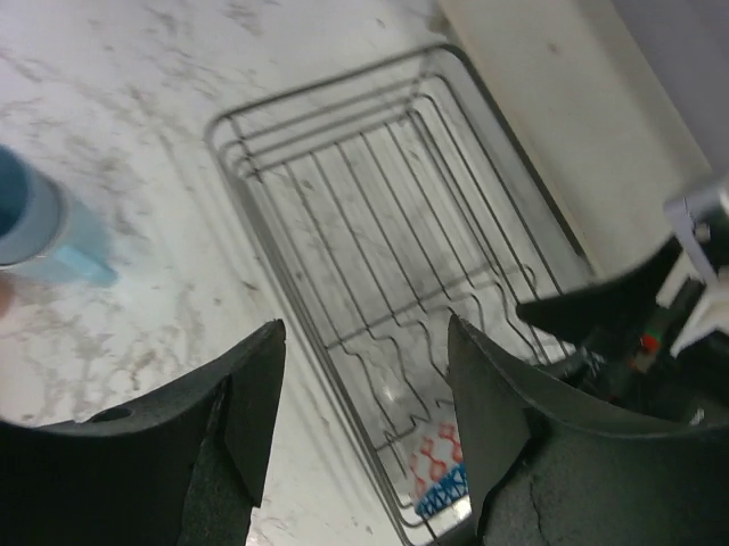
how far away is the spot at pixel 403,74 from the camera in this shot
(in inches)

20.8in

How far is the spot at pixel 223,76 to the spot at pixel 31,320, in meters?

0.310m

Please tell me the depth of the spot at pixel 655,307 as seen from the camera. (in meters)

0.211m

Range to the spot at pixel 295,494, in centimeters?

42.5cm

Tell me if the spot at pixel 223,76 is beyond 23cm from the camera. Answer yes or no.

yes

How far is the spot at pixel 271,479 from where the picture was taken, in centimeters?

42.3cm

